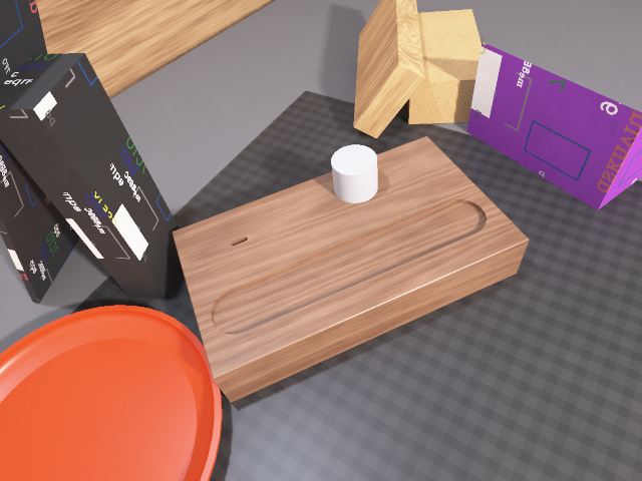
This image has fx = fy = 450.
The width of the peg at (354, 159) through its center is 32 mm.
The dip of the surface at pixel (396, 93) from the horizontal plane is 90°.
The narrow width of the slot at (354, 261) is 34 mm.
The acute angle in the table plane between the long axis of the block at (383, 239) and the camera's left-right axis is 23°.
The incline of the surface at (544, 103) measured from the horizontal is 90°.
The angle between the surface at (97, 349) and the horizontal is 0°.
